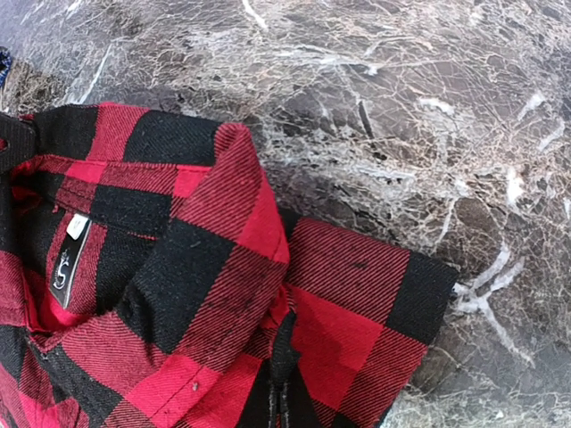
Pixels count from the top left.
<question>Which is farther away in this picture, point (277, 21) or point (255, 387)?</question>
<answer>point (277, 21)</answer>
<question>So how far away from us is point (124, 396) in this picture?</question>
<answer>3.3 inches</answer>
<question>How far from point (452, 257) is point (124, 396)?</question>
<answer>5.2 inches</answer>
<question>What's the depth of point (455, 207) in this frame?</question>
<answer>4.1 inches</answer>
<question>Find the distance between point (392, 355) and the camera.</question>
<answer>3.4 inches</answer>
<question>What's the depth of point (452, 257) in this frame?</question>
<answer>4.1 inches</answer>
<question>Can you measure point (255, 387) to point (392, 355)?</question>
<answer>1.8 inches</answer>
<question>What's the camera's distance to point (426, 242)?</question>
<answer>4.2 inches</answer>
